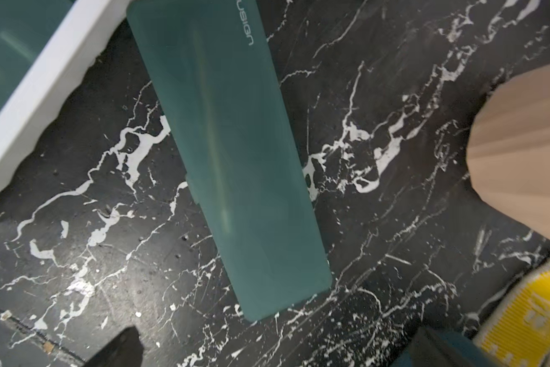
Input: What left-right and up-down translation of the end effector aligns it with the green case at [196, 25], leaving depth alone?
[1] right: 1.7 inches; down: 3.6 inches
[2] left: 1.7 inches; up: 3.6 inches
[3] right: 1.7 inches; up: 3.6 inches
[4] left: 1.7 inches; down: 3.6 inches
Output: 2
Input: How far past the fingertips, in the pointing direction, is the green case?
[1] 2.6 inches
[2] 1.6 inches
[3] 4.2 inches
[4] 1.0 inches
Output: 3
